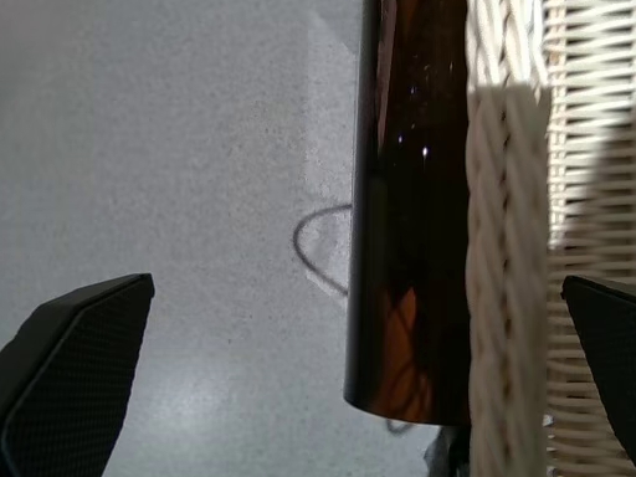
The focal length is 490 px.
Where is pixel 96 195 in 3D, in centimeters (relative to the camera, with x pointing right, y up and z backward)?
(-27.6, 5.3, -59.8)

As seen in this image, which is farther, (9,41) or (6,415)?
(9,41)

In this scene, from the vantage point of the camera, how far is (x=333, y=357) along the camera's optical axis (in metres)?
0.53

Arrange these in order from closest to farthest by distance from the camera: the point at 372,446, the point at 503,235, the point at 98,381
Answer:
the point at 98,381 < the point at 503,235 < the point at 372,446

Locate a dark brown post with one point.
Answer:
(409,190)

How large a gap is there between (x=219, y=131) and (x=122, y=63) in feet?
0.53

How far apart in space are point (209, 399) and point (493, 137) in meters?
0.52

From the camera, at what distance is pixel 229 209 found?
0.55 meters

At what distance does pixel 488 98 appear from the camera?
121mm

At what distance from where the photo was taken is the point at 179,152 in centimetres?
56.9

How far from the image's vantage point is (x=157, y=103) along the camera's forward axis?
577 millimetres

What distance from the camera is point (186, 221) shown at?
566mm

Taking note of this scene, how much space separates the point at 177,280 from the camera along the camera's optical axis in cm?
56.8

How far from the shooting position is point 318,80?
529 millimetres

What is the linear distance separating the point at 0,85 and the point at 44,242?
227mm

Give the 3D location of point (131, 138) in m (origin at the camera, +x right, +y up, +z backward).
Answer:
(-0.227, 0.122, -0.586)

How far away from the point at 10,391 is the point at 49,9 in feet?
2.34

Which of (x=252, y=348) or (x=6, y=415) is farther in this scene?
(x=252, y=348)
